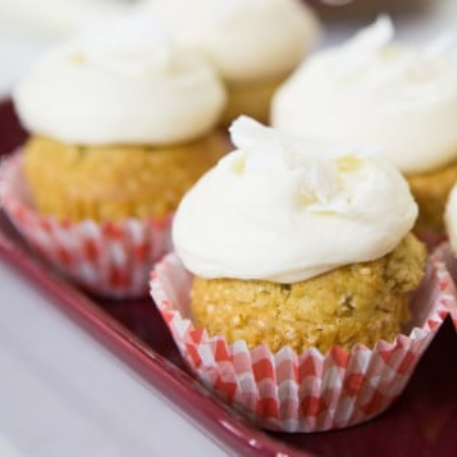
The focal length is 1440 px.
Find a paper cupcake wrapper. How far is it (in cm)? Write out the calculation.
Pixel: (291, 370)
Edges: (178, 346), (410, 377)
Size in pixels = √((410 - 178)² + (377 - 346)²) = 234 px
Physical size ≈ 5.4 cm
Depth = focal length × physical size / size in pixels = 1440 × 5.4 / 234 = 33.2 cm
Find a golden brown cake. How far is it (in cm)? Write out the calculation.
Pixel: (316, 305)
Edges: (194, 320), (416, 287)
Size in pixels = √((416 - 194)² + (320 - 287)²) = 224 px
Physical size ≈ 5.1 cm
Depth = focal length × physical size / size in pixels = 1440 × 5.1 / 224 = 32.8 cm
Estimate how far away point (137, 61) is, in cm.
39.7
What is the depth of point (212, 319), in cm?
33.3
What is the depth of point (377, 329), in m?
0.332
